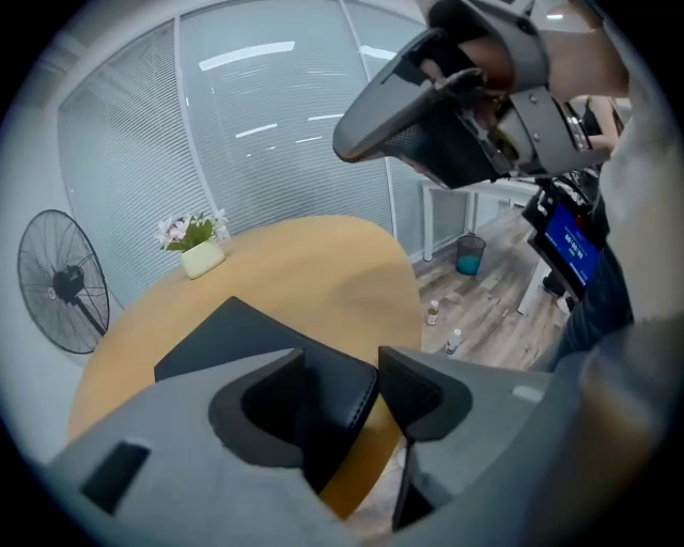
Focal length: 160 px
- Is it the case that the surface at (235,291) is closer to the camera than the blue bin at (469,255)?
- Yes.
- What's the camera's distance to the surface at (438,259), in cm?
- Maybe 145.2 centimeters.
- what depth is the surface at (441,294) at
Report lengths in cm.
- Around 108.5 centimeters.
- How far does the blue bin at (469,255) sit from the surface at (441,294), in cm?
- Just about 39.5 centimeters.
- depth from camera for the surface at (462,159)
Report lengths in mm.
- Looks like 84 millimeters.
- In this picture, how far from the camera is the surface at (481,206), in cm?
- The camera is 155.1 centimeters from the surface at (481,206).
